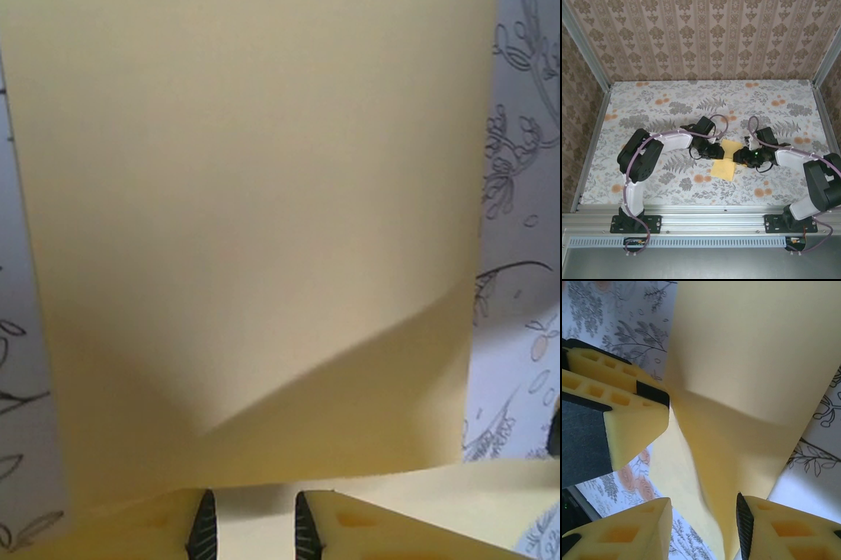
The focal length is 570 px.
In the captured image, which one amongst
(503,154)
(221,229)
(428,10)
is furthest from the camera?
(503,154)

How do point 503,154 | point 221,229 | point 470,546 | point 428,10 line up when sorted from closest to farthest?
1. point 470,546
2. point 221,229
3. point 428,10
4. point 503,154

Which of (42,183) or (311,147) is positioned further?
(311,147)

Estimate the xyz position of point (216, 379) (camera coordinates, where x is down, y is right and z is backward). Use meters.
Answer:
(0.017, -0.011, -0.096)

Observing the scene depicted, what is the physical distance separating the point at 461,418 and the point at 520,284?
39mm

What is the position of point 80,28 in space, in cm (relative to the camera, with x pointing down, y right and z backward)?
(-3.2, -2.5, -7.2)

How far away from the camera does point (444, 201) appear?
128 millimetres

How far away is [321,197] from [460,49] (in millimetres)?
47

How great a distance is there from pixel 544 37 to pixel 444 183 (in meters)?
0.05

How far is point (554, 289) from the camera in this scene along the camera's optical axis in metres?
0.17

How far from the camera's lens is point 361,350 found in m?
0.12

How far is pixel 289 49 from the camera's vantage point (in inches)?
3.66

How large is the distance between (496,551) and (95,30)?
0.08 meters

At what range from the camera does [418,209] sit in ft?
0.40

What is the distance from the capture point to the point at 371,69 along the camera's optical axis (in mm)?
106

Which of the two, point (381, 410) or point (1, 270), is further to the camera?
point (381, 410)

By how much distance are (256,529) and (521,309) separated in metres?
0.10

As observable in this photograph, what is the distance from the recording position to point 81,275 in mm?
77

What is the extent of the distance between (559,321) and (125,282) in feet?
0.47

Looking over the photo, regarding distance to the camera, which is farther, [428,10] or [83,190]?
[428,10]

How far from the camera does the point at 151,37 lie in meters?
0.08

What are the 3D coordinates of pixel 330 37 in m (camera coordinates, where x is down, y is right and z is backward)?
(-0.041, 0.008, -0.098)

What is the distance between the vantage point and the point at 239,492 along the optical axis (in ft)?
0.34
